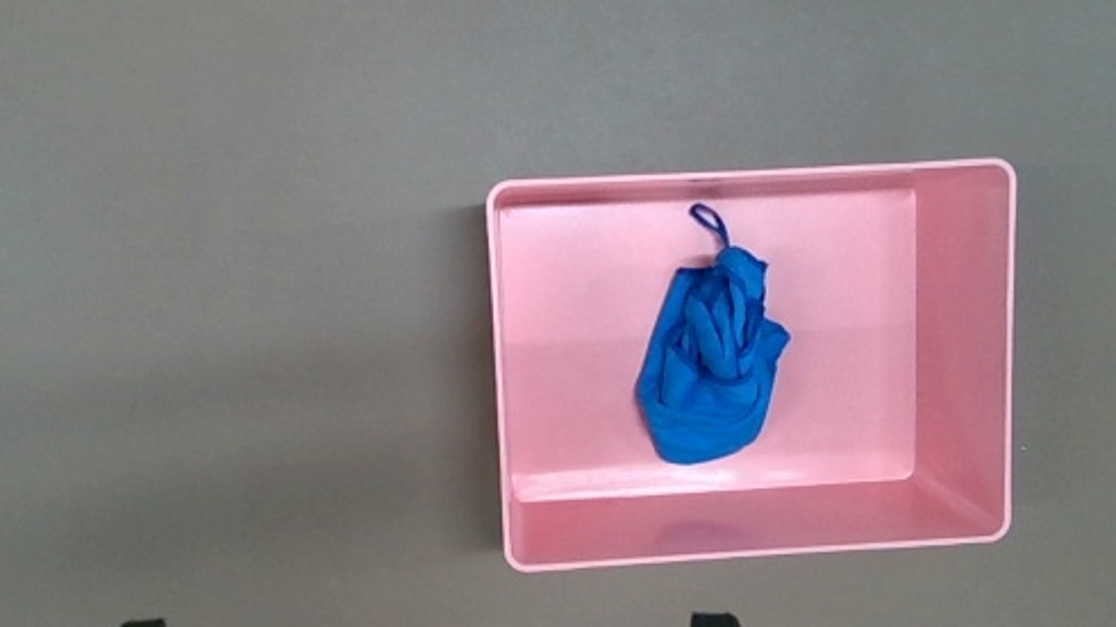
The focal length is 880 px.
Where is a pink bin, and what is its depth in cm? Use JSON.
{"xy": [880, 450], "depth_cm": 63.8}
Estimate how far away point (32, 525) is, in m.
0.631
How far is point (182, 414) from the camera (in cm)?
62.4
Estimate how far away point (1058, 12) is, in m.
0.602
